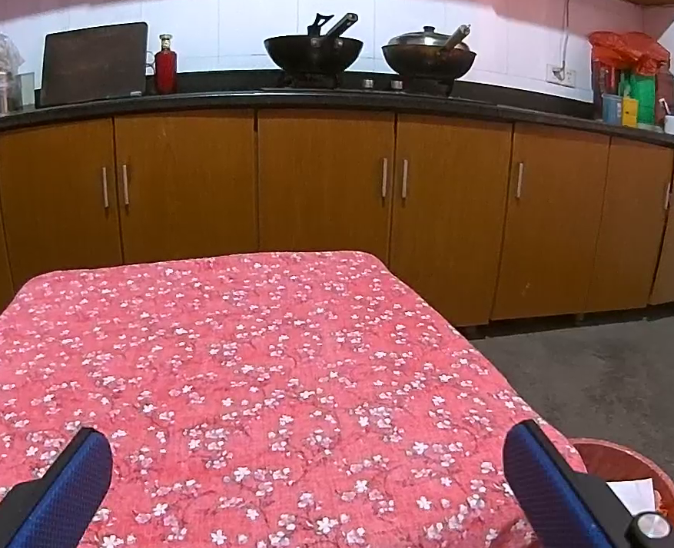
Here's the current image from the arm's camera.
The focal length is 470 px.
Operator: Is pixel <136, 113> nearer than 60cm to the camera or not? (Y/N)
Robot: N
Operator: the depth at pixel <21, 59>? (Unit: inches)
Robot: about 50.3in
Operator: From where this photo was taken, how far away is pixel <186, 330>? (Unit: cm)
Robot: about 48.9cm
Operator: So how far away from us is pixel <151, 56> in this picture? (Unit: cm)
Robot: about 152.6cm
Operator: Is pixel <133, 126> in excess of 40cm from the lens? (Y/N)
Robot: Y
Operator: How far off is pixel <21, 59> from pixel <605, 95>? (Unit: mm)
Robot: about 2348mm
